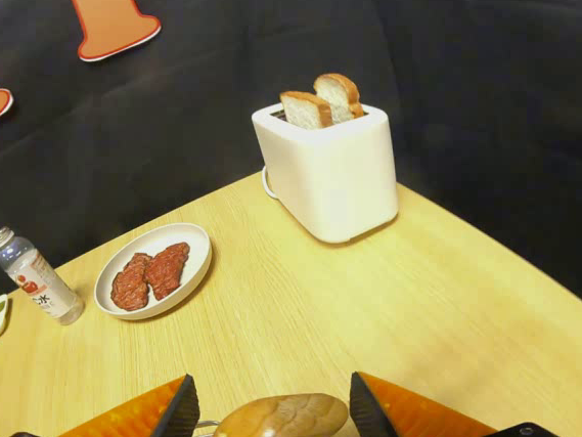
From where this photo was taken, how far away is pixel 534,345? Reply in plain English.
Along the camera's viewing axis, pixel 534,345 is 209 millimetres out.
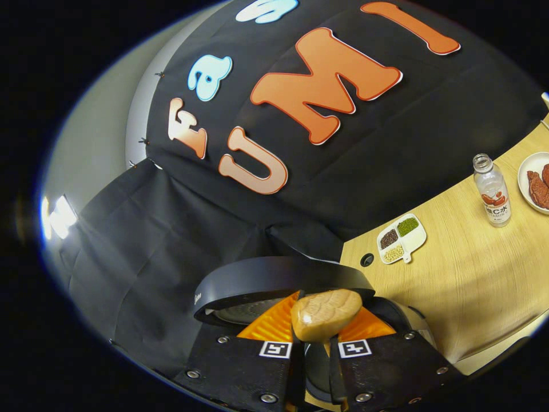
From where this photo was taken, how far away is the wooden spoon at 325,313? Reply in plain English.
Along the camera's viewing axis, the wooden spoon at 325,313 is 79 millimetres out.
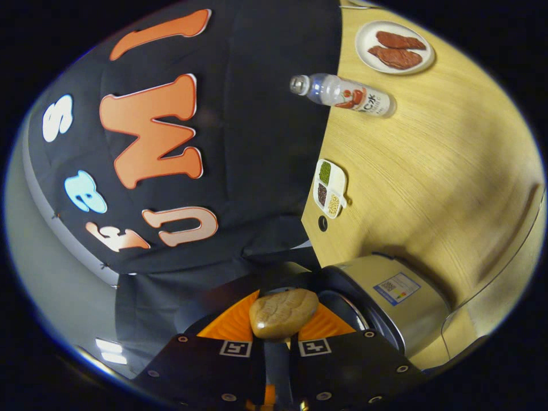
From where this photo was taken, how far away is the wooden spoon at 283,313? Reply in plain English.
Along the camera's viewing axis, the wooden spoon at 283,313 is 88 millimetres out.
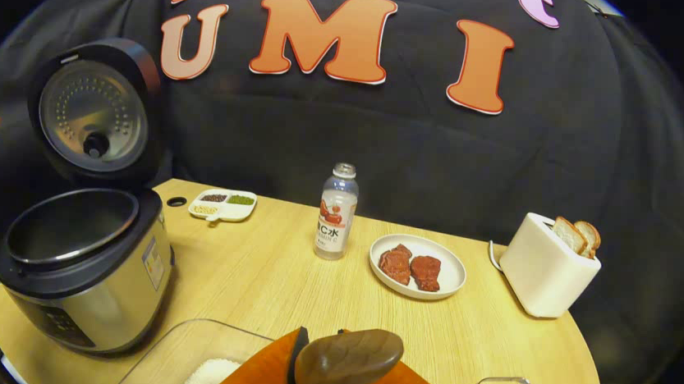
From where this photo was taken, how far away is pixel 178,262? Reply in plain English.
Along the camera's viewing axis, pixel 178,262 is 386 millimetres out.
